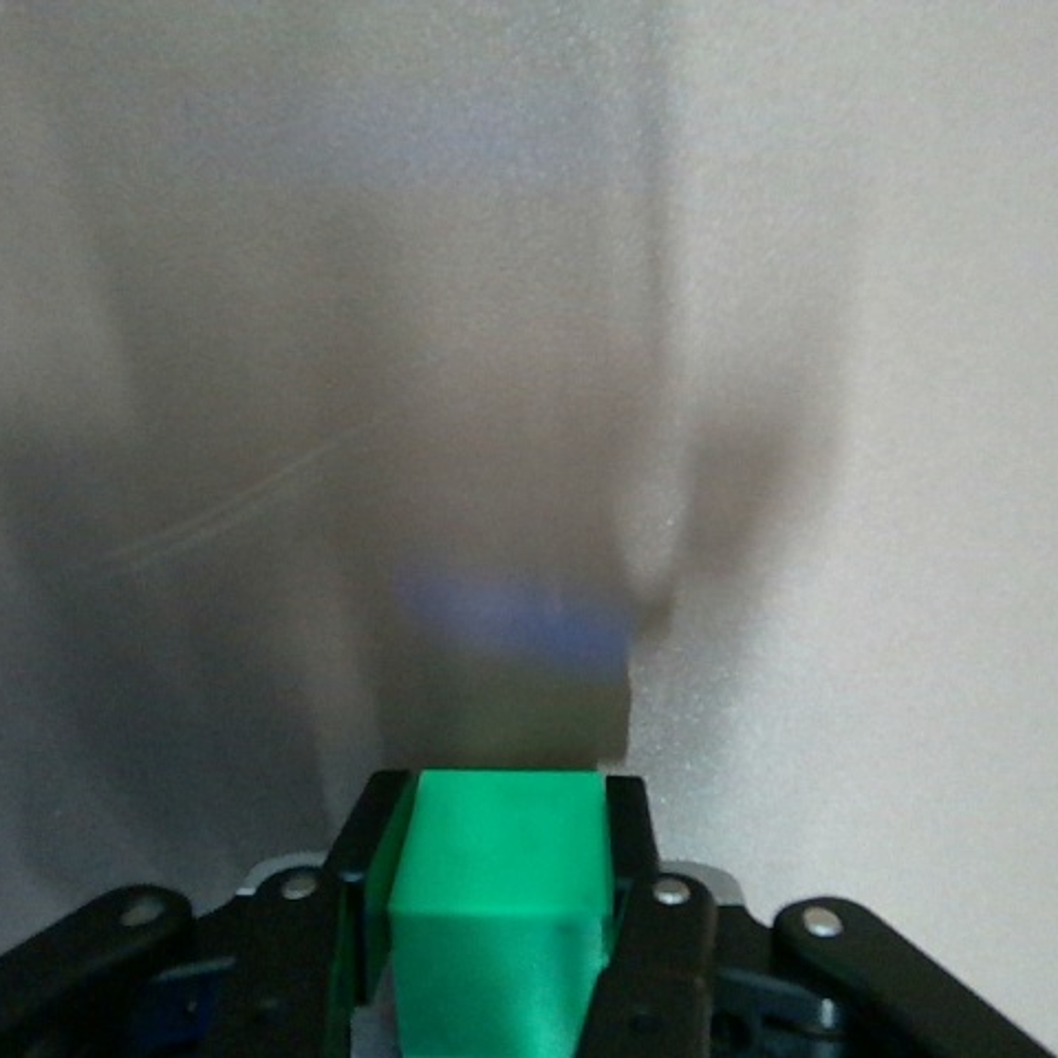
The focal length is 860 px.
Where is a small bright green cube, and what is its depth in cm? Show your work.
Pixel: (501, 898)
Edges: (391, 914), (611, 914)
Apparent size = 611 − 391 = 220 px
Real size ≈ 3.1 cm
Distance = focal length × real size / apparent size = 860 × 3.1 / 220 = 12.1 cm
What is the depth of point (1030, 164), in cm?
12.2
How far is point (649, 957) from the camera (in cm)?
9.6
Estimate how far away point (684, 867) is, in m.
0.135
